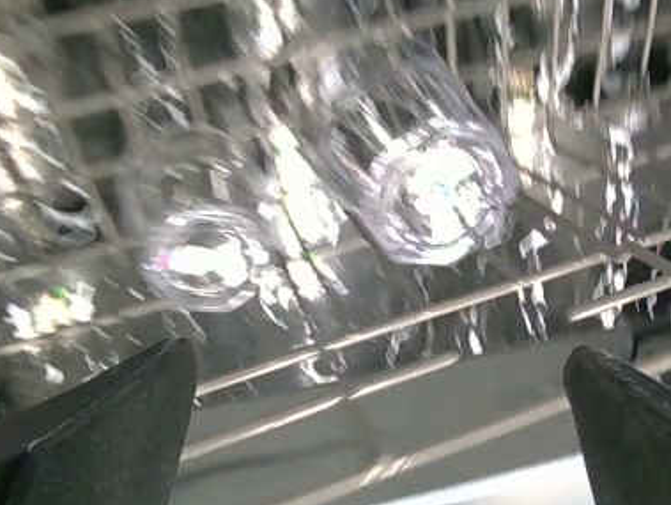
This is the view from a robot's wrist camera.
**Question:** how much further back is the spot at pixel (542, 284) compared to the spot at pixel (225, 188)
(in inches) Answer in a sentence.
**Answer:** I'd say 3 in.

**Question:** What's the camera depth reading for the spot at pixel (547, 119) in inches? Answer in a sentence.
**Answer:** Its depth is about 16 in.

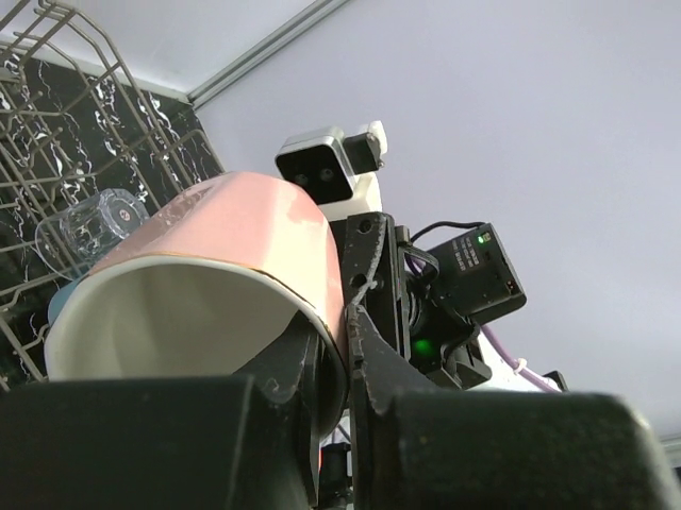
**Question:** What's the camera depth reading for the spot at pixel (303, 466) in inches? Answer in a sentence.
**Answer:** Its depth is about 3 in.

